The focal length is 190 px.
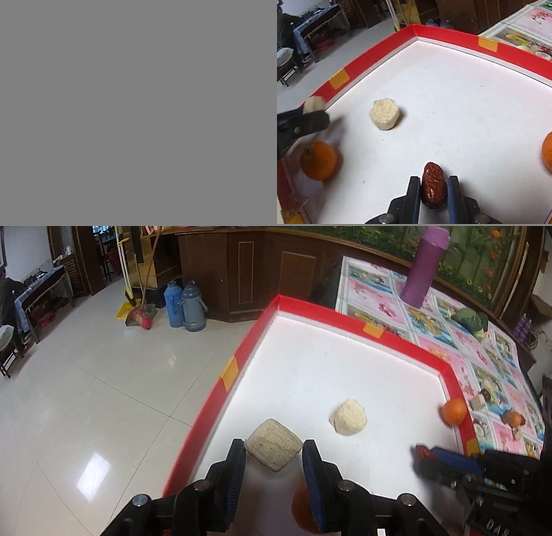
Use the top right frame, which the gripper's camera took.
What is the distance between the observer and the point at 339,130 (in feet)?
0.648

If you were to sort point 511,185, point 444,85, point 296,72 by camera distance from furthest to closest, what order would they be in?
point 296,72 > point 444,85 > point 511,185

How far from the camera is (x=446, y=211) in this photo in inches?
4.49

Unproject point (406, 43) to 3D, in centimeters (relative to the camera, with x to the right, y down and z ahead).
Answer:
(-1.3, -10.3, 28.0)

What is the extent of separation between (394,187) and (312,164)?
0.075m

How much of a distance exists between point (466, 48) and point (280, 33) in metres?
3.190

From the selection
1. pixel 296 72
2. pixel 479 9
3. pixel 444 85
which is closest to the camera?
pixel 444 85

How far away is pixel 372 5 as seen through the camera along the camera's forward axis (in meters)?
3.155

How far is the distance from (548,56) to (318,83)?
2.493 meters

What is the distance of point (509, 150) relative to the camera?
0.131 m

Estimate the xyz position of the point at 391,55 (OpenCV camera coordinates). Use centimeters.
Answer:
(-3.4, -8.1, 27.1)

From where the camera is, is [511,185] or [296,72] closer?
[511,185]

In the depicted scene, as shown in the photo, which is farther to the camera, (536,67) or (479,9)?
(479,9)

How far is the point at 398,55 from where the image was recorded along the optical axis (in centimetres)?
26.9

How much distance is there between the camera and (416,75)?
22.2 cm

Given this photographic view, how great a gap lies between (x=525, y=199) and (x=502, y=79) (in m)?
0.125

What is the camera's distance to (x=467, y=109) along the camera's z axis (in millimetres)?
169

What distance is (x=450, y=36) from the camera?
23.6 centimetres

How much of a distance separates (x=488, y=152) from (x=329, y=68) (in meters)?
2.745

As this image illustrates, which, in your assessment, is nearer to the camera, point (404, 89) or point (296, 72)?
point (404, 89)

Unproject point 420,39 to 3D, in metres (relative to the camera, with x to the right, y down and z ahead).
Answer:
(0.008, -0.111, 0.280)

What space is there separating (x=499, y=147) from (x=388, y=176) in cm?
8.8

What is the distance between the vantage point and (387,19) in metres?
3.337
